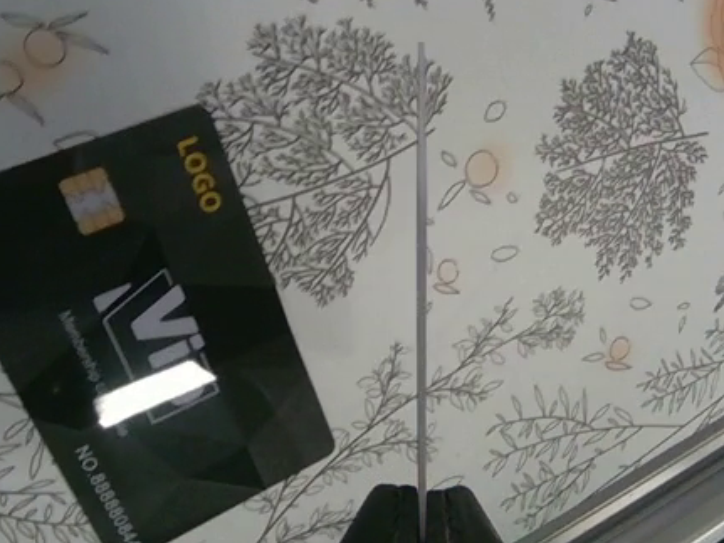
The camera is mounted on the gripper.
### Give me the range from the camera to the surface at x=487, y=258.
179 mm

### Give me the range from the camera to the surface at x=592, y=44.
176 mm

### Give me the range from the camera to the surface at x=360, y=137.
159 mm

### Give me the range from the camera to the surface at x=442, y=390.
184 mm

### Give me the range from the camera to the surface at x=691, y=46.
189 mm

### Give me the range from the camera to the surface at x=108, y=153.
140 mm

